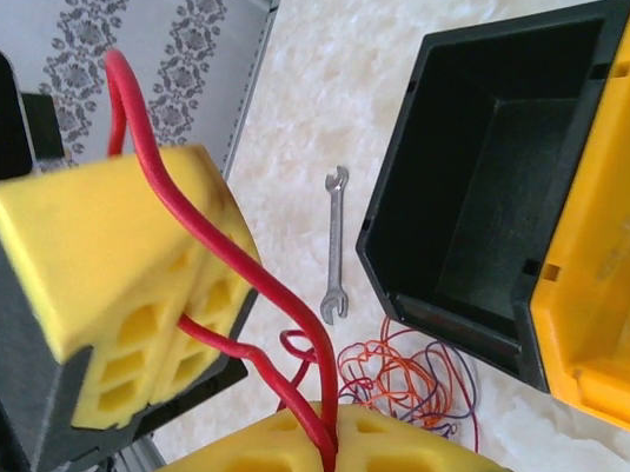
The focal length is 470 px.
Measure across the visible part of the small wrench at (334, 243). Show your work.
Physical span ≈ 12.9 cm
Opposite edges: (334, 175), (334, 310)
Apparent span = 310 − 175 = 135 px
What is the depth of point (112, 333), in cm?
8.1
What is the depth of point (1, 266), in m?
0.080
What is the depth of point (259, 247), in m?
0.537
